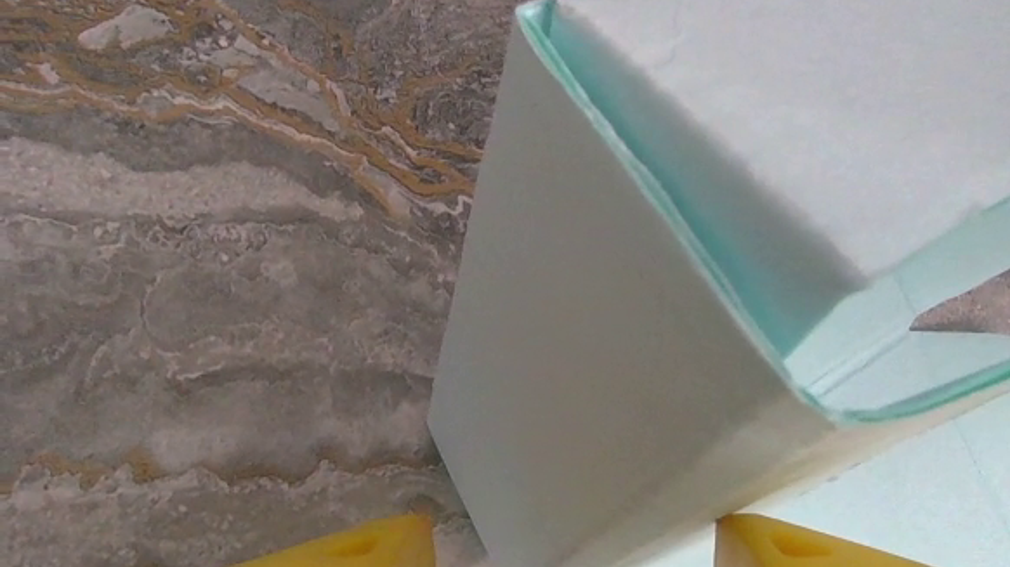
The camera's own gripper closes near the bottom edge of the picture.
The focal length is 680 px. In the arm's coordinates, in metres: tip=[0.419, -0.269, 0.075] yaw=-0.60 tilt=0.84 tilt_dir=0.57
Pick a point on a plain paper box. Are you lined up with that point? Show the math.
Plain paper box: pixel (754, 162)
Spot straight below the gripper: (562, 552)
Error right in the image ~ -0.007 m, after correcting for the viewing angle (in raw pixels, the point is right of the landing spot)
Error up in the image ~ 0.032 m
Image right, in the arm's axes = (cos(yaw), sin(yaw)) = (cos(-0.60), sin(-0.60)) = (0.825, -0.565)
Image up, in the arm's axes = (-sin(yaw), cos(yaw)) = (0.565, 0.825)
Move = error right * image right + error up * image up = -0.007 * (0.825, -0.565) + 0.032 * (0.565, 0.825) = (0.012, 0.030) m
New position = tip + move = (0.419, -0.269) + (0.012, 0.030) = (0.431, -0.239) m
Distance to move = sqrt(0.012**2 + 0.030**2) = 0.032 m
Lined up (within 0.02 m)? 0.032 >= 0.02, so no
